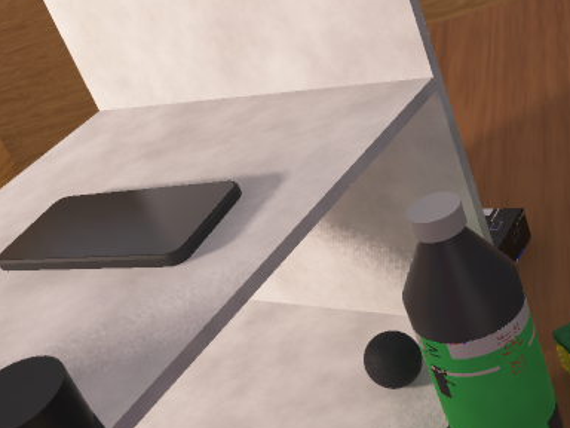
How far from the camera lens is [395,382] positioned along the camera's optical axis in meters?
0.625

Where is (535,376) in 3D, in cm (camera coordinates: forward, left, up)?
(53.6, -14.2, -9.3)

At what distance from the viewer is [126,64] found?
719 millimetres

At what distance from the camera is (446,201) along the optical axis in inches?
20.06

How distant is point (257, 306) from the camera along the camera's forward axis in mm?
799

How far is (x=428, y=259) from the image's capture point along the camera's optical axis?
0.511 meters

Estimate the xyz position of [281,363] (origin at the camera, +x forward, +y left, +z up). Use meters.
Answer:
(0.716, 0.003, -0.116)

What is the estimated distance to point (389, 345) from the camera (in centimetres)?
62.4

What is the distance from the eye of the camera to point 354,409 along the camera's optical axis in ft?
2.102

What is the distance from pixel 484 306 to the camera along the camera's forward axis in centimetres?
50.3
